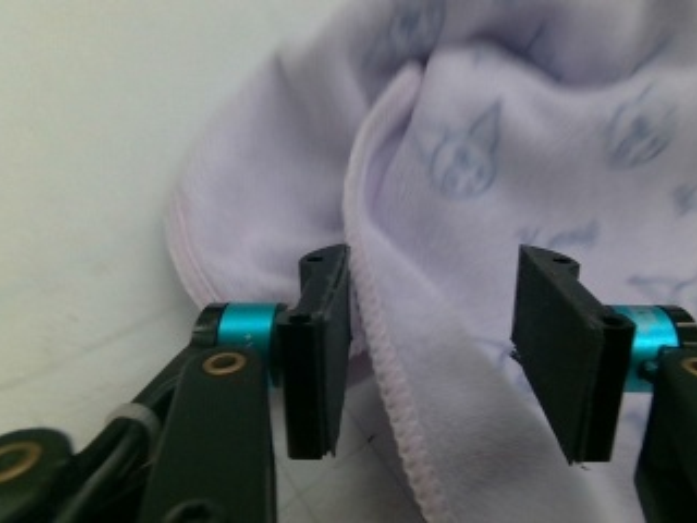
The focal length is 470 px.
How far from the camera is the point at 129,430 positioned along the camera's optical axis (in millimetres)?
65

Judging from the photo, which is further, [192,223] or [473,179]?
[473,179]

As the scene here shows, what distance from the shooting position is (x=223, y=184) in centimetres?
13.1

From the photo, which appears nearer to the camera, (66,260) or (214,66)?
(66,260)

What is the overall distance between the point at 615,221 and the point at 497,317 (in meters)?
0.068

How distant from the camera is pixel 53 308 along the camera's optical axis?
12.3 cm

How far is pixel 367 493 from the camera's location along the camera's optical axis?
0.352 feet

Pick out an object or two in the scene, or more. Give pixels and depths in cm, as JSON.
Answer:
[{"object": "cloth", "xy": [580, 140], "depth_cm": 16.2}]

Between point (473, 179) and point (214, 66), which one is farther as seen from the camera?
point (214, 66)

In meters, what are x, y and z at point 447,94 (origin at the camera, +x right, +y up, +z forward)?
(0.034, 0.057, 0.160)

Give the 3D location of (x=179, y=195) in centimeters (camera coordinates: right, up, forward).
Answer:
(-4.2, 1.7, 12.4)

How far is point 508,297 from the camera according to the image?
125mm

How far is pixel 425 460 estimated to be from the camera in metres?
0.084

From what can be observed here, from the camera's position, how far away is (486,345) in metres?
0.114

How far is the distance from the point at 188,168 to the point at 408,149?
66mm

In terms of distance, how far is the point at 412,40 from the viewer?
0.561ft

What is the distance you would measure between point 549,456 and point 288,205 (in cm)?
9.1

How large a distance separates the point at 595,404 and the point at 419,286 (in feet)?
0.177
